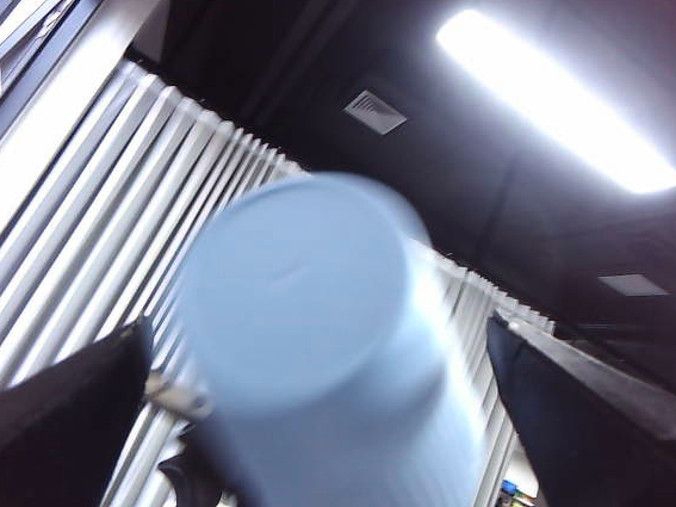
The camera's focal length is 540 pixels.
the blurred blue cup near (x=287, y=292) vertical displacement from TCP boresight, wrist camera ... up: 0.015 meters
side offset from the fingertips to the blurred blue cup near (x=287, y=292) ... left: 0.007 meters
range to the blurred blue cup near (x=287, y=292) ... 0.120 meters
